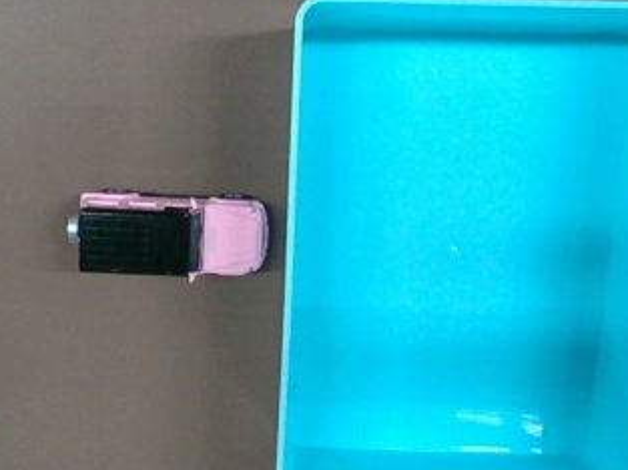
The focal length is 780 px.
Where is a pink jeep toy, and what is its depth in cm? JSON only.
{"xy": [133, 233], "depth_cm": 47.4}
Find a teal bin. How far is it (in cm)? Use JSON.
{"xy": [512, 163], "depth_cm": 48.3}
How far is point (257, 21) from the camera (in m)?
0.469
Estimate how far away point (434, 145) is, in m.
0.482
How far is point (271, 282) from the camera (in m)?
0.502
